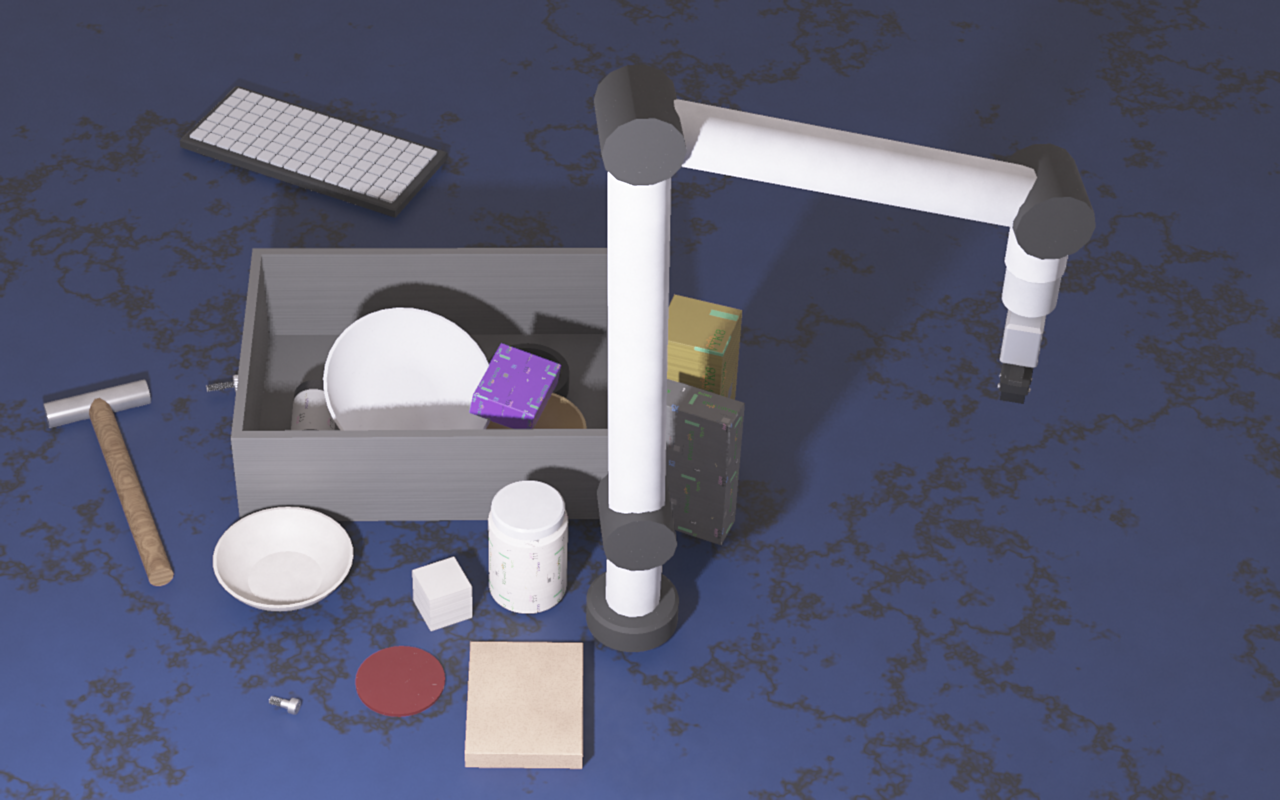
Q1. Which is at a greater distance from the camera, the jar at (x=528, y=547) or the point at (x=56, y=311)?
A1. the point at (x=56, y=311)

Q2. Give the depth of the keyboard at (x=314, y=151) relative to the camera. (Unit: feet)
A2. 9.7 ft

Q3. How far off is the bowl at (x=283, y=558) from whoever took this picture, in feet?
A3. 8.1 ft

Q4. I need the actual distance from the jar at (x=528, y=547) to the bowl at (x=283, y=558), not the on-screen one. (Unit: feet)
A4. 0.9 ft

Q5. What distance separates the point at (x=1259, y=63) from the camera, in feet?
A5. 10.5 ft

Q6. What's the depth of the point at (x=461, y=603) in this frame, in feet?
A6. 7.9 ft

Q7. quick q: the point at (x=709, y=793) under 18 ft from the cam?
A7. yes

